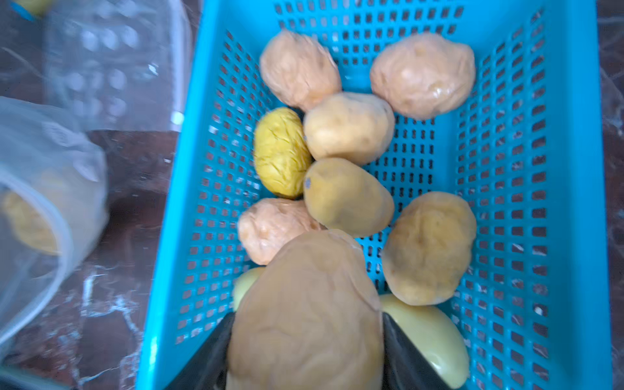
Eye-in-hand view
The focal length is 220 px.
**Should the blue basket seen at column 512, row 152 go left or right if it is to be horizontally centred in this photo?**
Left.

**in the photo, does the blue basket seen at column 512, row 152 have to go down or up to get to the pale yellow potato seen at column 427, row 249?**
Down.

